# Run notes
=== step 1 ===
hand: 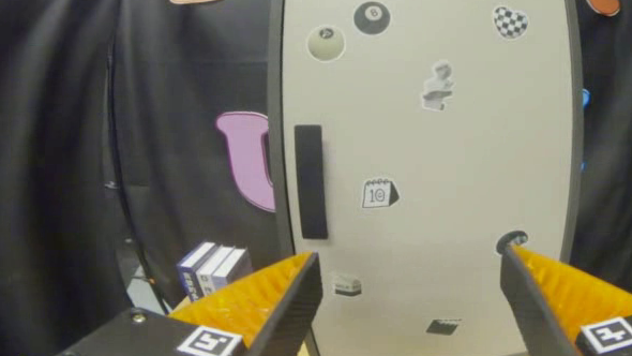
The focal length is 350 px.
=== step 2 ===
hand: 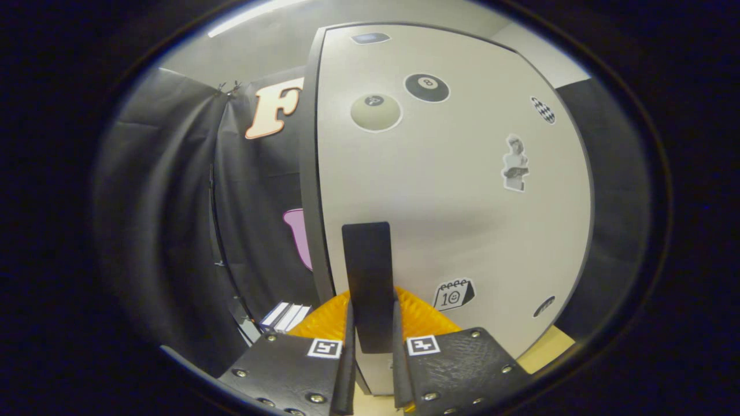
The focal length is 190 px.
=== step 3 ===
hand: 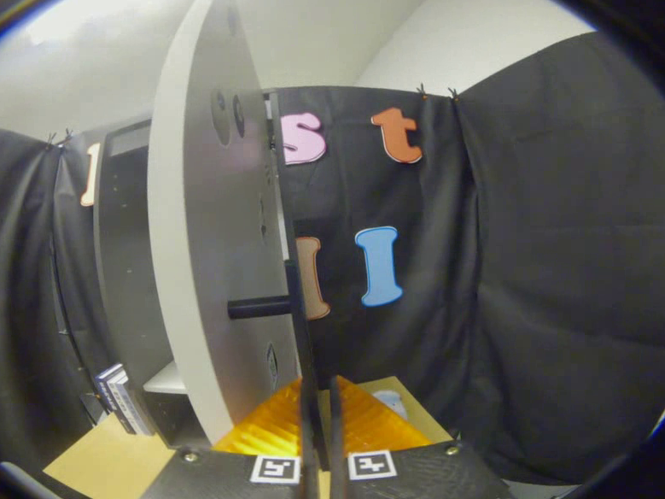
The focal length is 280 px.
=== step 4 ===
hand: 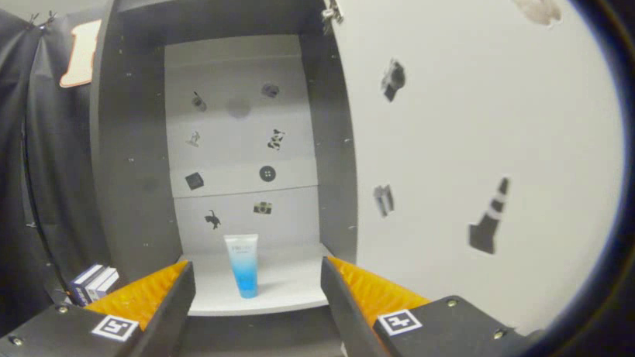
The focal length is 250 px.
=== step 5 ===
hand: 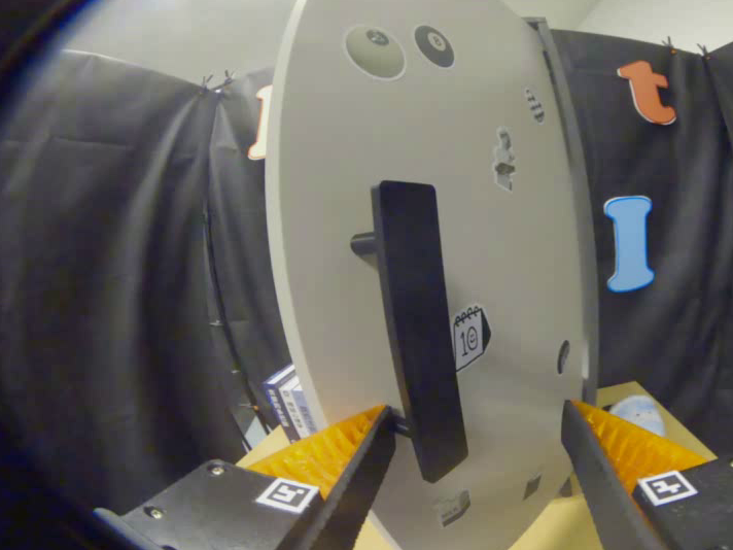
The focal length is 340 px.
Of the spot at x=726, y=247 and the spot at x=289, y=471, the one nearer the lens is the spot at x=289, y=471.
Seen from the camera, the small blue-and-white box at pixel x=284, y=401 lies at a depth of 29 inches.
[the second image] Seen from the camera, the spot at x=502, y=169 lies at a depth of 6 inches.
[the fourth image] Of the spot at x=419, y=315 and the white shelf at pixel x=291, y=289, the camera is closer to the spot at x=419, y=315.
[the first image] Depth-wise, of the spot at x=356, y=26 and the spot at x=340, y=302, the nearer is the spot at x=356, y=26.
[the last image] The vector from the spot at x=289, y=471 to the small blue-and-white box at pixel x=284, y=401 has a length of 28 inches.
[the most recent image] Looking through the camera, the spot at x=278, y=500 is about 3 inches away.
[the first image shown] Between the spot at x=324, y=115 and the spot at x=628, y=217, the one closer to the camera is the spot at x=324, y=115.
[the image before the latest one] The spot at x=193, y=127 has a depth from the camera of 21 inches.
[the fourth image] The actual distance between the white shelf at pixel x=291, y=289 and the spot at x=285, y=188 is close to 11 inches.
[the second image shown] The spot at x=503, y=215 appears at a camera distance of 6 inches.
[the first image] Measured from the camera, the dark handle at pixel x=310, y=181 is 17 inches away.
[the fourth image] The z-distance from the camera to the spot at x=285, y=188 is 24 inches.
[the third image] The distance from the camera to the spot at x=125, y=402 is 21 inches.
